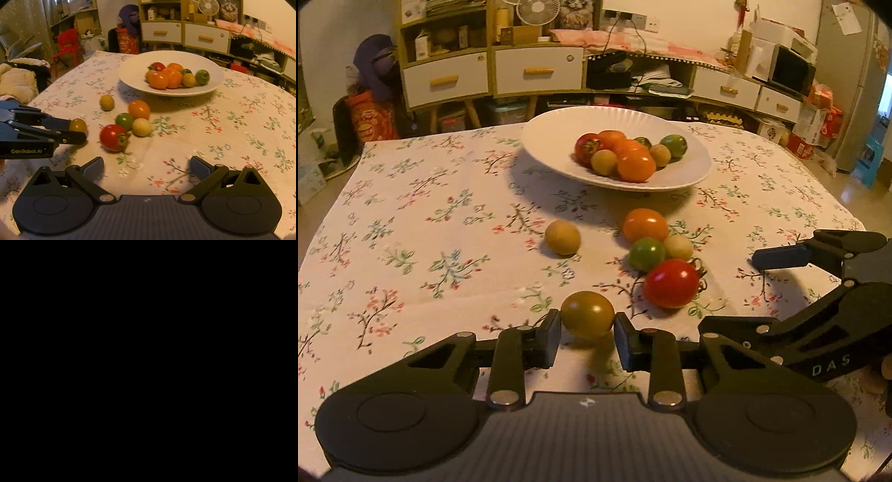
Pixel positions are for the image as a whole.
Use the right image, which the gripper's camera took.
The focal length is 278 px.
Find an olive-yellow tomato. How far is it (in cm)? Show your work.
Pixel: (587, 314)
Opposite edges: (567, 297), (607, 333)
Span in pixels = sqrt((607 - 567)^2 + (333 - 297)^2) = 54 px
Real span ≈ 3.0 cm
Depth = focal length * real span / span in pixels = 278 * 3.0 / 54 = 15.4 cm
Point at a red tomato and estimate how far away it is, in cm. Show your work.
Pixel: (671, 283)
Opposite edges: (664, 309), (678, 259)
Span in pixels = sqrt((678 - 664)^2 + (309 - 259)^2) = 52 px
Real span ≈ 3.5 cm
Depth = focal length * real span / span in pixels = 278 * 3.5 / 52 = 18.7 cm
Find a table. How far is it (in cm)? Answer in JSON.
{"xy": [410, 223], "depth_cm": 22.6}
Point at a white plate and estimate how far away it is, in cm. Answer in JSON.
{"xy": [558, 122], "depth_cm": 31.8}
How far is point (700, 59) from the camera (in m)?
1.011
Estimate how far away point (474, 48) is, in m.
0.859
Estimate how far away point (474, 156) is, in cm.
31.0
